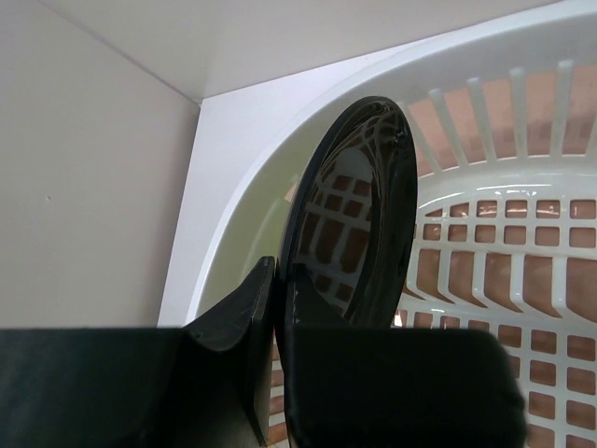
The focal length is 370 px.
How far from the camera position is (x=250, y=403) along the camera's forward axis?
0.07 meters

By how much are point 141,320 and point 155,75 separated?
0.35m

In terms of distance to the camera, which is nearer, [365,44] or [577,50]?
[577,50]

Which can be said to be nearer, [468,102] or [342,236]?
[342,236]

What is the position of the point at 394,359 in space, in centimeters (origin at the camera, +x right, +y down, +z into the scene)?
(0.9, 1.2, 3.3)

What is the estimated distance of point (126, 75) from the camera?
1.632 ft

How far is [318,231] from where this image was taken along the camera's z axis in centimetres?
15.6

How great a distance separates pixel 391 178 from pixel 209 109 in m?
0.44

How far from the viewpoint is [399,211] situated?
216mm

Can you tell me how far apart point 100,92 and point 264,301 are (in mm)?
485

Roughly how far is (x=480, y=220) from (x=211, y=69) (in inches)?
15.54

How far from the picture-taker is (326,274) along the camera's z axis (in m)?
0.17

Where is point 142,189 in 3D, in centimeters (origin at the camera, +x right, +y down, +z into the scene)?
(-22.2, -5.3, 51.9)

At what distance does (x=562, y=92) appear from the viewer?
0.679 feet

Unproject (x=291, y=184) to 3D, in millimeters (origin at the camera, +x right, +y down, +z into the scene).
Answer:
(-5, -31, 268)

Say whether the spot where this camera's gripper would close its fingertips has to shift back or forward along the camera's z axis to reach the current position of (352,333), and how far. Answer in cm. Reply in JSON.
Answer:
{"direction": "back", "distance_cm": 11.5}

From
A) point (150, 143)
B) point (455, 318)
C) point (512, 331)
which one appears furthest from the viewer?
point (150, 143)

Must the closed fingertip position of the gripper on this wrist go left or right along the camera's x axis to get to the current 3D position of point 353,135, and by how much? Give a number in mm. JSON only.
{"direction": "right", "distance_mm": 30}

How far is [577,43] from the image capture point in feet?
0.58

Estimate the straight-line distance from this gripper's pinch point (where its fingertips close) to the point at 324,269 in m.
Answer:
0.02

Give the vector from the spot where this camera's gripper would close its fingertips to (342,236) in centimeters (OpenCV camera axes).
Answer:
(2.7, -1.2, 2.4)

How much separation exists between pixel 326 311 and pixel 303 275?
1.25 inches

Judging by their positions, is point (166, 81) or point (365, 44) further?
point (166, 81)

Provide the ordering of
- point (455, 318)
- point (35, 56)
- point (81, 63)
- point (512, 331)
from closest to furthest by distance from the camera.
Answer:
point (512, 331), point (455, 318), point (35, 56), point (81, 63)

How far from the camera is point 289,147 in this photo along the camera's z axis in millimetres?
248

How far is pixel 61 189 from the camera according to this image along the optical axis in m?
0.43

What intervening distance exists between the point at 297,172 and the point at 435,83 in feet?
0.35
